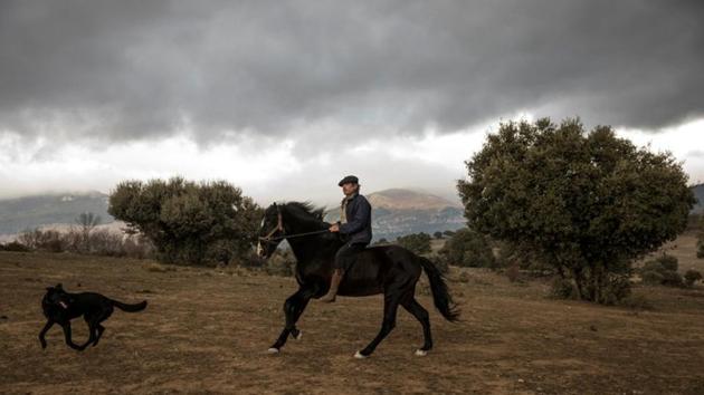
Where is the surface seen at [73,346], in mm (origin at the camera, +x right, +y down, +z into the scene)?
(-5095, 2726, 9039)

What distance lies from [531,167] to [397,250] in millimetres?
14783

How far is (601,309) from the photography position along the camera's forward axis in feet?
70.6

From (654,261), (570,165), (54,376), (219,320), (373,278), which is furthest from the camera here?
(654,261)

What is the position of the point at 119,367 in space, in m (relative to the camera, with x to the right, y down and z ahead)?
(-3.98, 2.91, 8.45)

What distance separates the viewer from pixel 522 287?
120 ft

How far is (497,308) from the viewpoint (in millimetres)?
19156

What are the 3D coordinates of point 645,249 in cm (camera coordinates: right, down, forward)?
(1379, 244, 2325)

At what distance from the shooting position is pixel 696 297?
3334 cm

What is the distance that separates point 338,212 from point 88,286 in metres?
13.9

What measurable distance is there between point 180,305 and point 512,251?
689 inches

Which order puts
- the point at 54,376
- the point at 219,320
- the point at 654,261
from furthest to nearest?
the point at 654,261 > the point at 219,320 > the point at 54,376

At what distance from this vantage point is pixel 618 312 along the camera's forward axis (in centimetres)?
2014

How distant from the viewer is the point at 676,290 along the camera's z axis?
1516 inches

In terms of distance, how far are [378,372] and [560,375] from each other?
3162mm

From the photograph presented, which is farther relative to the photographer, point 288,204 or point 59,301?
point 288,204

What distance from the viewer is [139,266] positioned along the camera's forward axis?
34.3 meters

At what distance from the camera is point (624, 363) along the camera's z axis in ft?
32.2

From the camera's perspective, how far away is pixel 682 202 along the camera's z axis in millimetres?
22016

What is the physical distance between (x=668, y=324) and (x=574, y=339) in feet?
22.8

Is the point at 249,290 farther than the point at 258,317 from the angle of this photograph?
Yes

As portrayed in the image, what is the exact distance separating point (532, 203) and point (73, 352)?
61.3 ft

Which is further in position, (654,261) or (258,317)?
(654,261)
